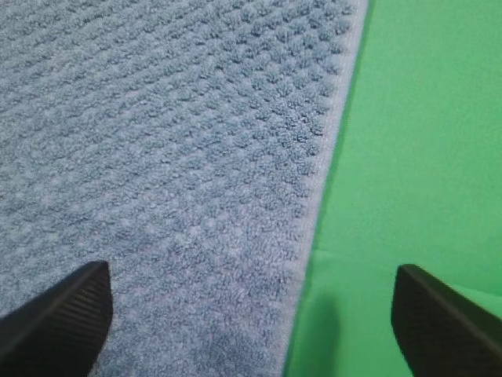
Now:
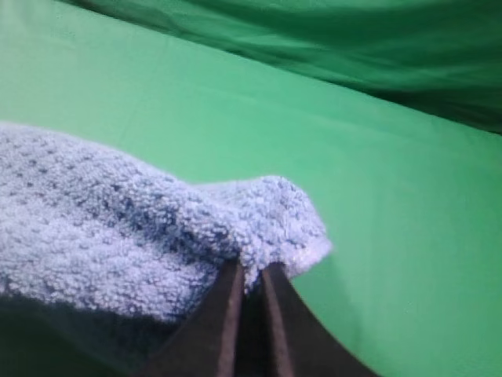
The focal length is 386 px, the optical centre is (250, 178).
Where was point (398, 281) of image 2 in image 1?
out of view
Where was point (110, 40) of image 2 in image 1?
out of view
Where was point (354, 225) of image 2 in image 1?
out of view
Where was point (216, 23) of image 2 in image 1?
out of view
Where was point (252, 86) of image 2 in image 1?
out of view
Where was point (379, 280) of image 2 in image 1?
out of view
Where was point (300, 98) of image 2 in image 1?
out of view
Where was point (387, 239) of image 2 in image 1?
out of view
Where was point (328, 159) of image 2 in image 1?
out of view
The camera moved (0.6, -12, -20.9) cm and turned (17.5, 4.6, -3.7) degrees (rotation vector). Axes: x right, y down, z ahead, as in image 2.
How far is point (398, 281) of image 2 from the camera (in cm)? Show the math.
Same point in image 1: out of view, so can't triangulate
Depth ≈ 40.5 cm
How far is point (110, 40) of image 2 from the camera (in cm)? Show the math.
Same point in image 1: out of view, so can't triangulate
Depth ≈ 49.7 cm
